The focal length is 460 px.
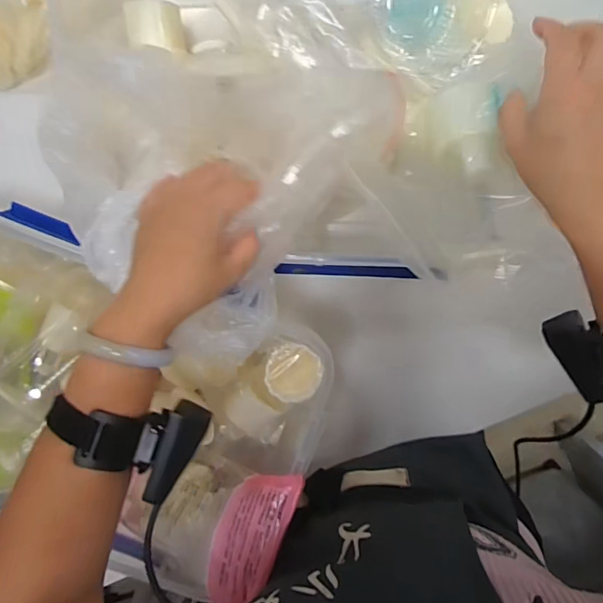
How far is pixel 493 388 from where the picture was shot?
1.843ft

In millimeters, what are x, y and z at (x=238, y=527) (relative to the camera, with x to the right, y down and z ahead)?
(-55, 197, 412)

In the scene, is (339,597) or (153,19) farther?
(153,19)

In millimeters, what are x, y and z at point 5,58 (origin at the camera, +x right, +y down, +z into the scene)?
(-309, -254, 485)

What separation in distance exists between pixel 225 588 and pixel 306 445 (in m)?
0.14

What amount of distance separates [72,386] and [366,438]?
0.37 m

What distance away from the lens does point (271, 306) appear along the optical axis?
1.300 feet

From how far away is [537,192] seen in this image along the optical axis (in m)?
0.33

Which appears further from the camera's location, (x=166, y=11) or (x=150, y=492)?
(x=166, y=11)

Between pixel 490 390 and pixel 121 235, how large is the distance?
451 mm

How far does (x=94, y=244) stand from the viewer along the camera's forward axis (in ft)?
1.23

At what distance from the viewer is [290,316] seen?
0.57 meters

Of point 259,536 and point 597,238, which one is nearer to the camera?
point 597,238

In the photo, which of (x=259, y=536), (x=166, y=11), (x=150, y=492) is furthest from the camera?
(x=166, y=11)

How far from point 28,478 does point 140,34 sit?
0.40 m

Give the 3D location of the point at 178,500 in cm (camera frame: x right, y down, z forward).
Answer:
(-11.7, 19.0, 45.0)

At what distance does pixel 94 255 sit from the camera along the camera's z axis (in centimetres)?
37.5

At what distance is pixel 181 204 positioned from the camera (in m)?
0.33

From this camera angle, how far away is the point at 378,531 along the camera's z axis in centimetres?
33.1

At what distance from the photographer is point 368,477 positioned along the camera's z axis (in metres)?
0.49

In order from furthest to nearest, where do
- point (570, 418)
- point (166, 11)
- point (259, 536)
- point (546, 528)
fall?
point (570, 418) → point (546, 528) → point (166, 11) → point (259, 536)

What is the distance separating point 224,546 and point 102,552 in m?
0.12

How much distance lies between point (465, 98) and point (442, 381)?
12.86 inches
